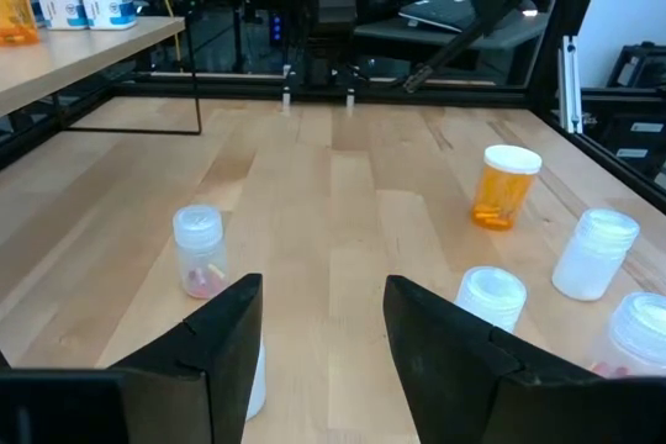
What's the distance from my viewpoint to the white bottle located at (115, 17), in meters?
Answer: 0.382 meters
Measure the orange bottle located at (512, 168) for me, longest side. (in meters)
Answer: 0.074 meters
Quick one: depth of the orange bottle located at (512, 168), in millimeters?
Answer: 330 millimeters
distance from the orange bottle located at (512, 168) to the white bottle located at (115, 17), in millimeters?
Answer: 388 millimeters
